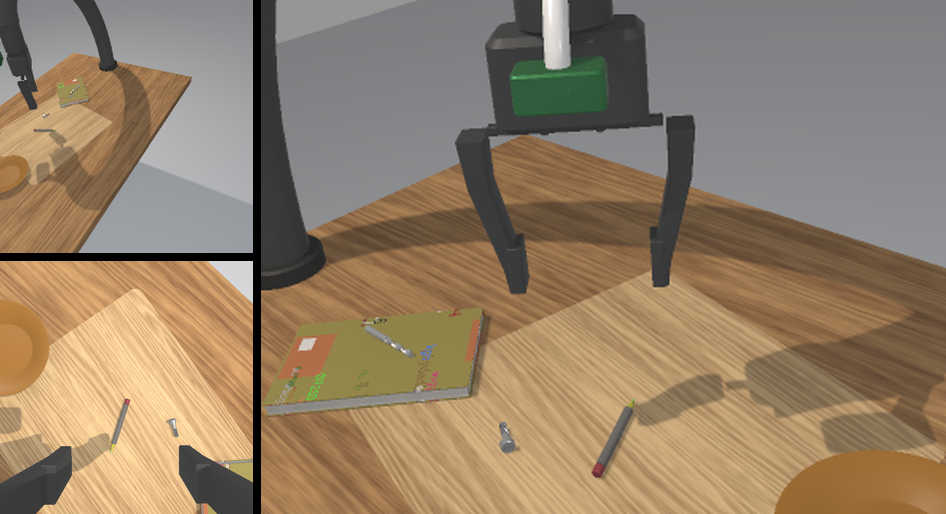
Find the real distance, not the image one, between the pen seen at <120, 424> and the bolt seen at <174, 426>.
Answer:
0.084 metres
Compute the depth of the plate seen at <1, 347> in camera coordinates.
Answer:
0.277 metres
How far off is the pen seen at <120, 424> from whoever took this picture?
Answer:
0.277 metres
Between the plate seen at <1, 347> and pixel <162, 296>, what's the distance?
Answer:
0.269 metres
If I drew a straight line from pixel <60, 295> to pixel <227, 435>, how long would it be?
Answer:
0.351 metres
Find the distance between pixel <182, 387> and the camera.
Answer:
0.290 metres
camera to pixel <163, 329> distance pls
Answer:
0.292 metres
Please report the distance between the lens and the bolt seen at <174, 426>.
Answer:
0.279 metres
